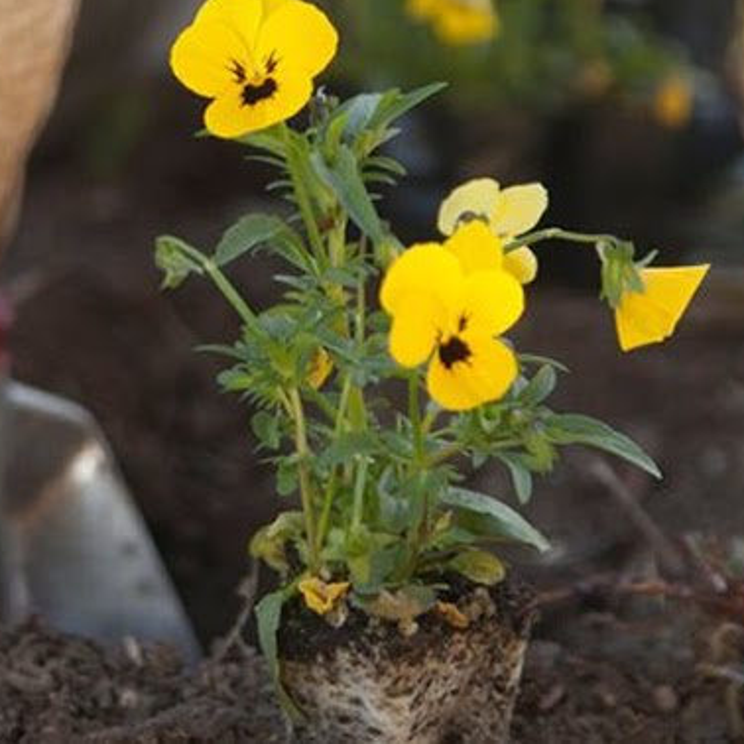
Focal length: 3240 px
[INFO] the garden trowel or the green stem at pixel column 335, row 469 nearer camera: The green stem.
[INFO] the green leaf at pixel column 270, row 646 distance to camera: 31 inches.
